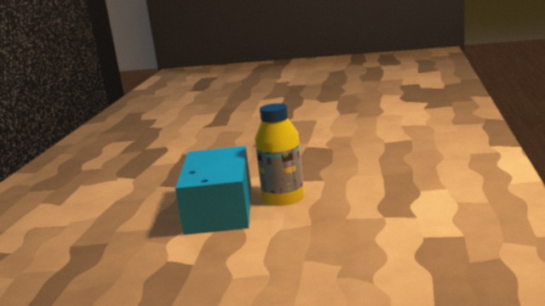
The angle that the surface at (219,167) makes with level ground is 0 degrees.
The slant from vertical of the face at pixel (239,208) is 0 degrees.
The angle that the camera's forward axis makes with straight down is 70 degrees.
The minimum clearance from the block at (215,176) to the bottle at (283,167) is 0.013 m.
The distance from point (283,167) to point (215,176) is 0.077 m.
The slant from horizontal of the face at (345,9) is 90 degrees.
